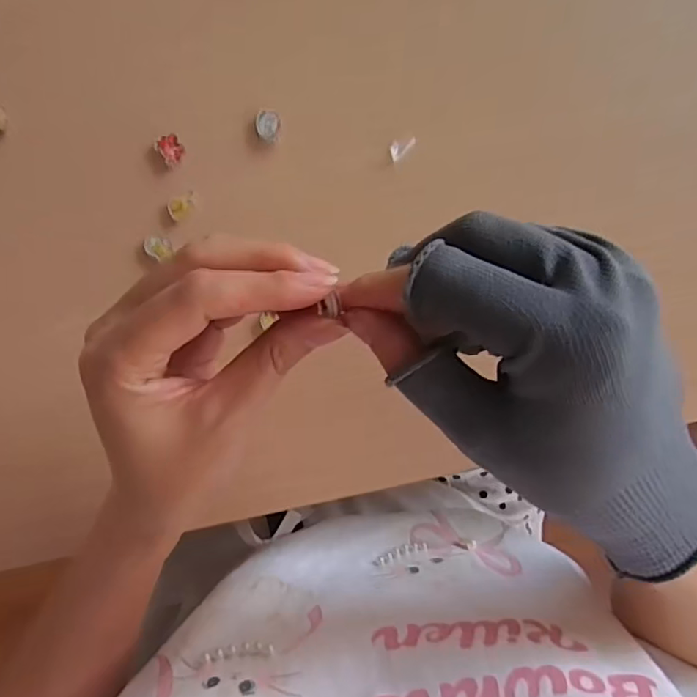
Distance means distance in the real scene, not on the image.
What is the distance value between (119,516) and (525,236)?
18.4 centimetres

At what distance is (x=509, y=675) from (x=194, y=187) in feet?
0.856

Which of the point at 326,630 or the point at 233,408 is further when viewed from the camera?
the point at 326,630

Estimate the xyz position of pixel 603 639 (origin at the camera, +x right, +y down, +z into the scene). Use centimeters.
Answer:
(11.3, 13.1, 25.7)

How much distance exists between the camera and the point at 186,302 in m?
0.176

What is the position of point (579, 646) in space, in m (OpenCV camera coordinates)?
(0.098, 0.129, 0.245)

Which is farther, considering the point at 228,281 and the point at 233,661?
the point at 233,661

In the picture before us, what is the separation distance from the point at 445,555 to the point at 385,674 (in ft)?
0.318

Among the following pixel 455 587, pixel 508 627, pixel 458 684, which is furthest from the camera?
pixel 455 587

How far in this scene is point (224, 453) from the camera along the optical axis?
0.206 metres

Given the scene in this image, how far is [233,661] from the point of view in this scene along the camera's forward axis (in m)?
0.240

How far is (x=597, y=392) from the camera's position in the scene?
0.160 m

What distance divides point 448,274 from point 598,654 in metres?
0.185

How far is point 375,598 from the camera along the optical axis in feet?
0.930

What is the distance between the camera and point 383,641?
242mm

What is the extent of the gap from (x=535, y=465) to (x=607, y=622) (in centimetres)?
14.5

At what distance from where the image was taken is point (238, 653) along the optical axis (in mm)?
242

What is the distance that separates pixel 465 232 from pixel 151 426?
12.3 centimetres

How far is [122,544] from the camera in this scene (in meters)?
0.227

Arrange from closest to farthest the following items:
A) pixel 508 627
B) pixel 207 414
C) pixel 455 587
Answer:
pixel 207 414
pixel 508 627
pixel 455 587

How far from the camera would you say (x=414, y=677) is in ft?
0.751

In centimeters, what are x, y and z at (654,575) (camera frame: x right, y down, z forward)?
(10.6, 8.1, 20.5)

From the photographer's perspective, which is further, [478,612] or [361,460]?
[361,460]
